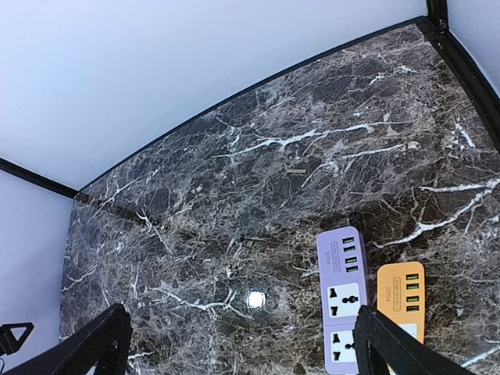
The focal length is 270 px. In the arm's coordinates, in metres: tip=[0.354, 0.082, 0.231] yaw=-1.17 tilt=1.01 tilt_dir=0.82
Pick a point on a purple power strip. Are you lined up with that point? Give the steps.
Purple power strip: at (341, 297)
Going straight down, the gripper lands at: (349, 306)
Error right in the image ≈ -0.007 m
Error up in the image ≈ 0.011 m
Image right, in the arm's axes = (cos(yaw), sin(yaw)) = (cos(-1.17), sin(-1.17)) = (0.390, -0.921)
Image up, in the arm's axes = (-sin(yaw), cos(yaw)) = (0.921, 0.390)
Move = error right × image right + error up × image up = -0.007 × (0.390, -0.921) + 0.011 × (0.921, 0.390) = (0.007, 0.011) m
Target = tip + move = (0.354, 0.082) + (0.007, 0.011) = (0.361, 0.093) m
Length of the move = √(0.007² + 0.011²) = 0.013 m
Lined up (within 0.02 m)? 0.013 < 0.02, so yes
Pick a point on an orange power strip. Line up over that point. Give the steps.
Orange power strip: at (402, 293)
Going straight down, the gripper lands at: (349, 306)
Error right in the image ≈ 0.056 m
Error up in the image ≈ 0.006 m
Image right, in the arm's axes = (cos(yaw), sin(yaw)) = (cos(-1.17), sin(-1.17)) = (0.390, -0.921)
Image up, in the arm's axes = (-sin(yaw), cos(yaw)) = (0.921, 0.390)
Move = error right × image right + error up × image up = 0.056 × (0.390, -0.921) + 0.006 × (0.921, 0.390) = (0.027, -0.049) m
Target = tip + move = (0.354, 0.082) + (0.027, -0.049) = (0.381, 0.033) m
Length of the move = √(0.027² + (-0.049)²) = 0.056 m
Lined up before moving (within 0.02 m)? 0.056 ≥ 0.02, so no
